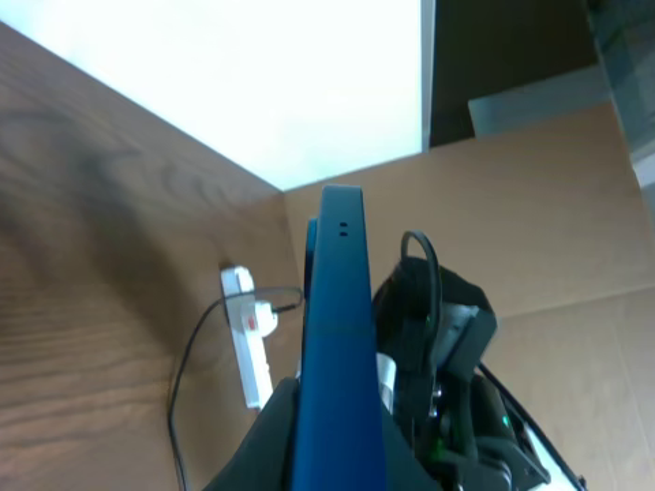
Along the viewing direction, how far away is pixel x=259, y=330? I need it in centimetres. 63.7 centimetres.
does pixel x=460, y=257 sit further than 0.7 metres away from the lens Yes.
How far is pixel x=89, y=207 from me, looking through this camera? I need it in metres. 0.422 metres.
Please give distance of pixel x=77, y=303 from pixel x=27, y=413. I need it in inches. 3.8 inches.
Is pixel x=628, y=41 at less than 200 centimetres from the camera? No.
